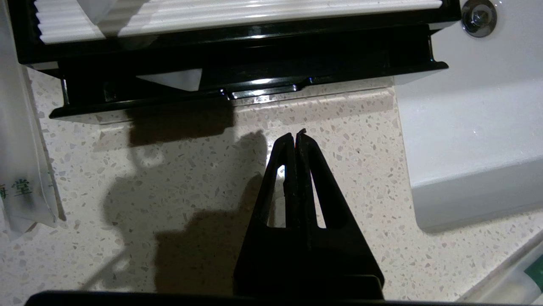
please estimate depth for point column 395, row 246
Around 8.6 inches.
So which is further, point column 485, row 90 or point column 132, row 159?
Point column 485, row 90 is the more distant one.
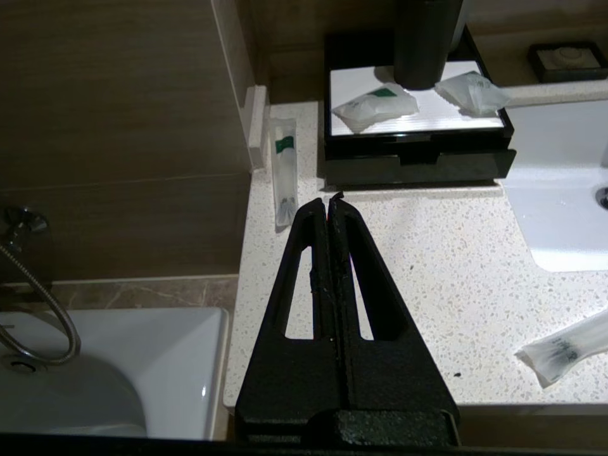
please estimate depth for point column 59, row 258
Around 29.0 inches.
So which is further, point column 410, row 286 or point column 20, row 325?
Point column 20, row 325 is the more distant one.
